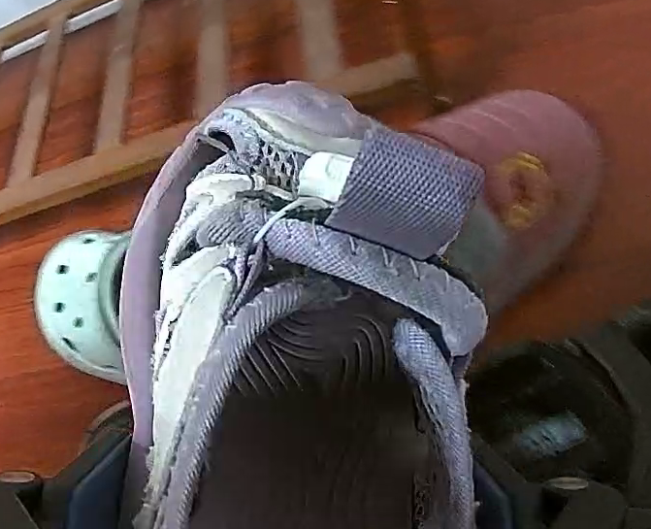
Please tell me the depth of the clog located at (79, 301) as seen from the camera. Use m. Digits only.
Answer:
0.380
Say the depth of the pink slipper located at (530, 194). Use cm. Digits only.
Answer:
31.4
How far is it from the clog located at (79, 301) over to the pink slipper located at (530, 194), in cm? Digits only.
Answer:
24.2
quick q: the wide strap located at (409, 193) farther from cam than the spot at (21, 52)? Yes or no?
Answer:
No
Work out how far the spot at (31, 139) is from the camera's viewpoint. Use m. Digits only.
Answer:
0.461
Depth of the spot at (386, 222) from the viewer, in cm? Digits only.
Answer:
9.2
